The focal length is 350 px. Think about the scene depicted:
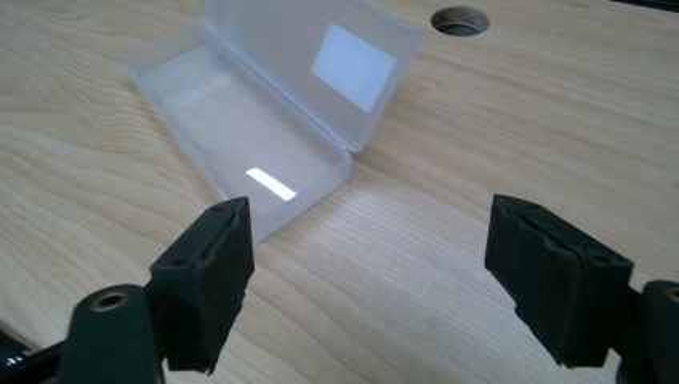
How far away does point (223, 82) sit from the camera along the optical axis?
0.281 m

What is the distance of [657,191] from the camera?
19.4 cm

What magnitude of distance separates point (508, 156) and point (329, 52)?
0.422 ft

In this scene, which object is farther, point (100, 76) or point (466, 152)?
point (100, 76)

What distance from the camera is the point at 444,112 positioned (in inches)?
9.52

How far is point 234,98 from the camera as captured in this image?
10.53 inches

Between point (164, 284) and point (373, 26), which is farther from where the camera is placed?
point (373, 26)

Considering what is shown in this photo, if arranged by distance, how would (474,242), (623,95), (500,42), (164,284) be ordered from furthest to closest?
1. (500,42)
2. (623,95)
3. (474,242)
4. (164,284)

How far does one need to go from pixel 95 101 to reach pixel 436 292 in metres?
0.294

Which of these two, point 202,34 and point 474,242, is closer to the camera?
point 474,242

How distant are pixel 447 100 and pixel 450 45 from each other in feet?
0.221

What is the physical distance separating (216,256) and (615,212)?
211 mm

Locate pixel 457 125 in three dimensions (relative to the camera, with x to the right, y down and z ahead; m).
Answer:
(0.080, -0.045, 0.234)

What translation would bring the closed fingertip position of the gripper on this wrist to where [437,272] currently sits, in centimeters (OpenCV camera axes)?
(4.1, 3.5, 6.4)

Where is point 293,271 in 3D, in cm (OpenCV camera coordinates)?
(-2.4, 4.2, 18.3)

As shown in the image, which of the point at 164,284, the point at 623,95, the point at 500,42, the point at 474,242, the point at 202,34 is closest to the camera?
the point at 164,284

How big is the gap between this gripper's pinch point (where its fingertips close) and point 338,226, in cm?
8.6

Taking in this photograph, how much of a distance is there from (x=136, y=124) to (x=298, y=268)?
176mm

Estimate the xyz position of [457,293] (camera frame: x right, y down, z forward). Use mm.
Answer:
(58, 50, 170)

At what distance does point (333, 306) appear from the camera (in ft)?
0.560

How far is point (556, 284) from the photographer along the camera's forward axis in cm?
7.1

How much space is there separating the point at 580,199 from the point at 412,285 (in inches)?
4.33

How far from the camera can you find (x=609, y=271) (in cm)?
6.4

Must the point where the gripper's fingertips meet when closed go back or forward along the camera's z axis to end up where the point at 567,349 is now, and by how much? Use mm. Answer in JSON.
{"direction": "back", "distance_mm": 43}

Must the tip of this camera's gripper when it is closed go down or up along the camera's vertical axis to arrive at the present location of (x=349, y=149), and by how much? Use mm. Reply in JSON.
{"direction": "up", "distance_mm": 32}

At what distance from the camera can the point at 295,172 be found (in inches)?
8.75

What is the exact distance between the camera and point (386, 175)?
8.45 inches
